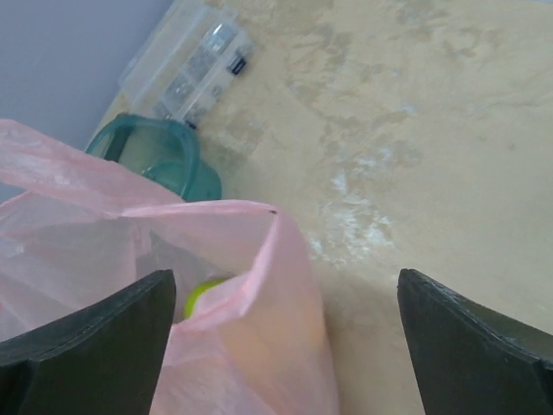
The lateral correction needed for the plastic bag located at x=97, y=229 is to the left.
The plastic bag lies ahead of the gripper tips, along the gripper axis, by 11.5 centimetres.
